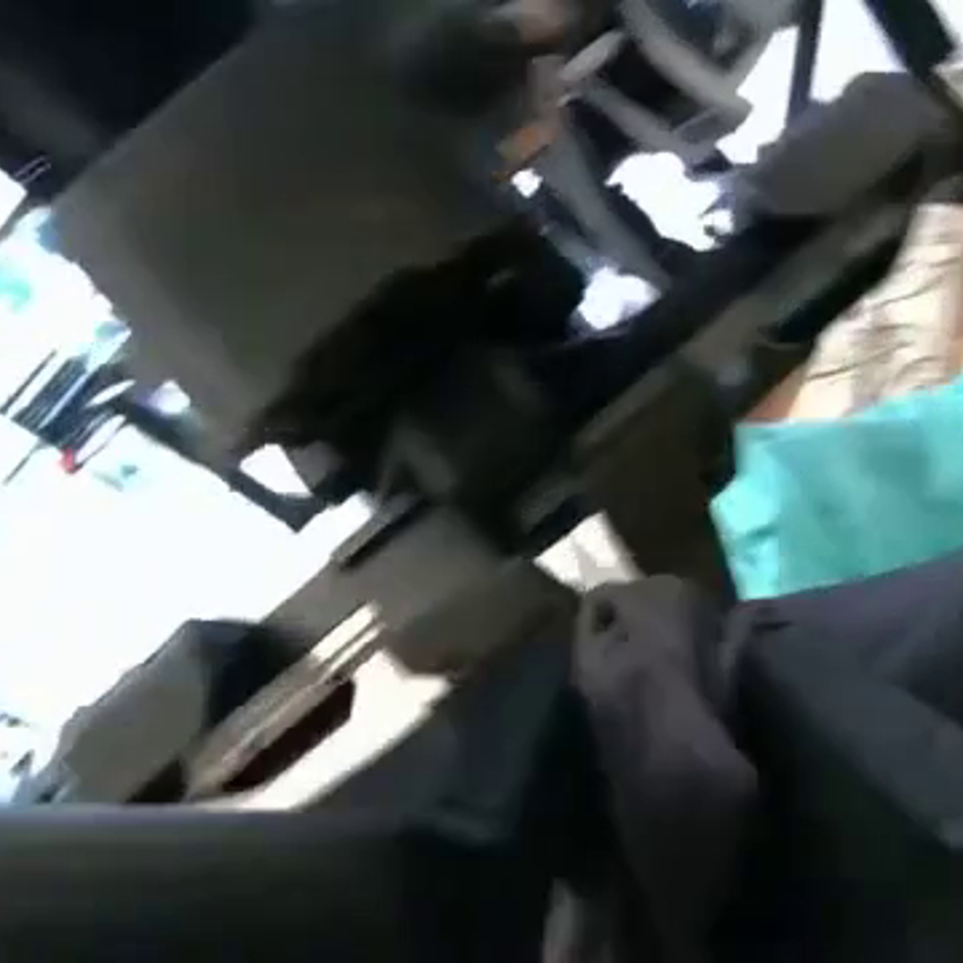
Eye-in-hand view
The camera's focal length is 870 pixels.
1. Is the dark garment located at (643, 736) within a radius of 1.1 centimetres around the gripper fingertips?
no
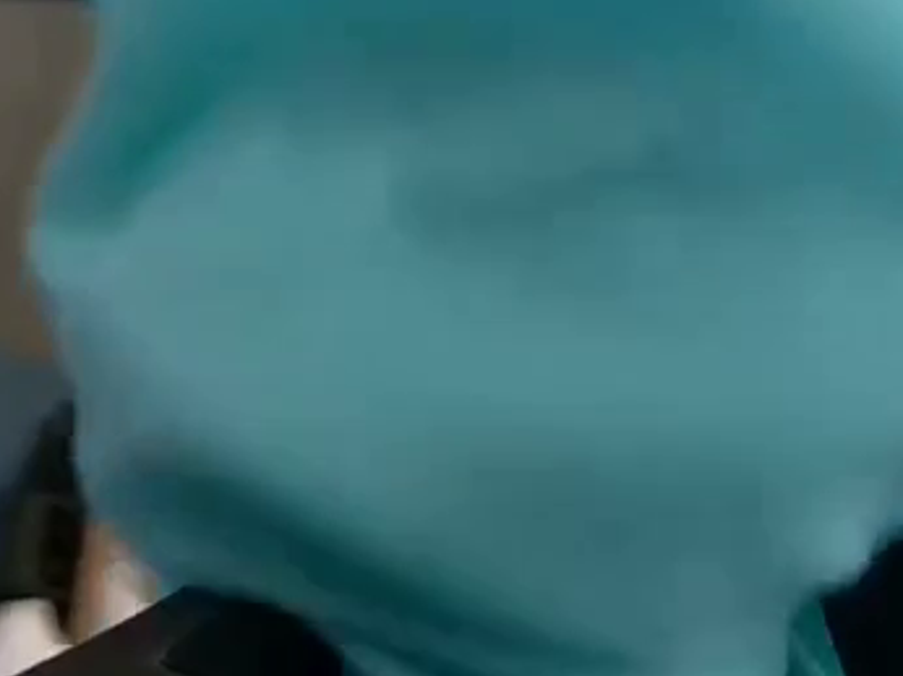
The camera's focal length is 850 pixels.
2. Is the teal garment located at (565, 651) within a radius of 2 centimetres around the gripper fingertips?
no
